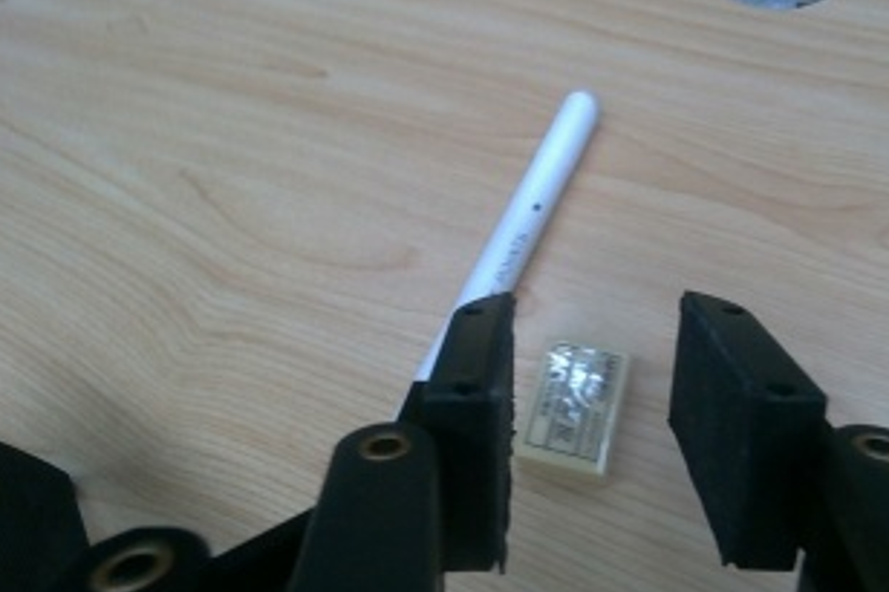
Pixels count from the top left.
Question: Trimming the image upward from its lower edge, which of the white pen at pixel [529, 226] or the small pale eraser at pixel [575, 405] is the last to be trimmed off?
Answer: the white pen

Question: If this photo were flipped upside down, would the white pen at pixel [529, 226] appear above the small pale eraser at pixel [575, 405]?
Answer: no

